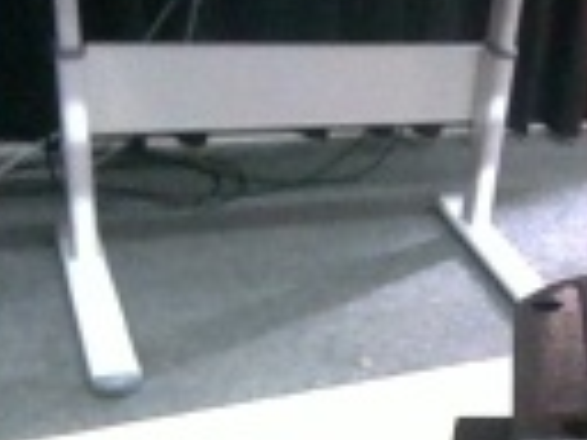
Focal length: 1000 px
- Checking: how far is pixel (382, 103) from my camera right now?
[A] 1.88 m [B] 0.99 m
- [A] 1.88 m
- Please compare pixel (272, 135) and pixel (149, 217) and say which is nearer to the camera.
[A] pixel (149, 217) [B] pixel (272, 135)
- [A] pixel (149, 217)
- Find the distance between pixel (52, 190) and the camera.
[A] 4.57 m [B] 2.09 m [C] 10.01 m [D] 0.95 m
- [B] 2.09 m
